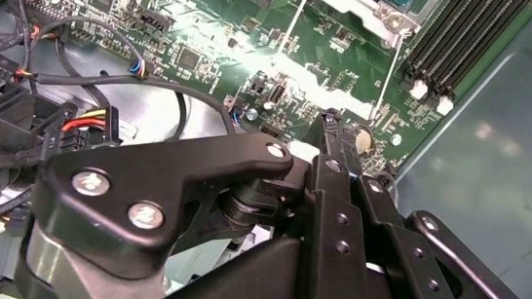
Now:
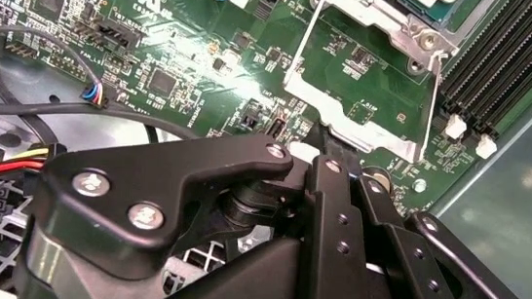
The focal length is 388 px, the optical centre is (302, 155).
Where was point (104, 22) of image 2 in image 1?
[145, 12]
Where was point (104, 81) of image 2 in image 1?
[145, 58]
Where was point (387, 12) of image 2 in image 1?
[361, 0]
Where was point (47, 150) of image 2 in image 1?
[104, 111]
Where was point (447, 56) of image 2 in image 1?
[411, 33]
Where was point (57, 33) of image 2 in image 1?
[109, 21]
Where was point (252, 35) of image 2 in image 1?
[258, 19]
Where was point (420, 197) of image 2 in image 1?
[397, 149]
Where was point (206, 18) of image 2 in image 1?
[221, 7]
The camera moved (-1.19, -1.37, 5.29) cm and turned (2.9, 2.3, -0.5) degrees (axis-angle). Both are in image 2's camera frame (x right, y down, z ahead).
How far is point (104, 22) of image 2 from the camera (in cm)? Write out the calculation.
Match in image 1: (145, 12)
Lens distortion: small
Corrected for the turn = (145, 12) rotated by (-2.9, -2.3, 0.5) degrees = (131, 30)
Parallax in x = 131 - 104 = 27 px
Pixels from centre = 131 - 302 = -171 px
Depth = (focal length * move right - pixels from centre * move ahead) / parallax = (388 * (-1.19) - (-171) * 5.29) / 27 = (-461.72 - (-904.59)) / 27 = 442.87 / 27 = 16.4 cm
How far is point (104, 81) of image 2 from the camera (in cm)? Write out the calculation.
Match in image 1: (145, 58)
Lens distortion: small
Corrected for the turn = (145, 58) rotated by (-2.9, -2.3, 0.5) degrees = (129, 76)
Parallax in x = 129 - 104 = 25 px
Pixels from centre = 129 - 302 = -173 px
Depth = (focal length * move right - pixels from centre * move ahead) / parallax = (388 * (-1.19) - (-173) * 5.29) / 25 = (-461.72 - (-915.17)) / 25 = 453.45 / 25 = 18.1 cm
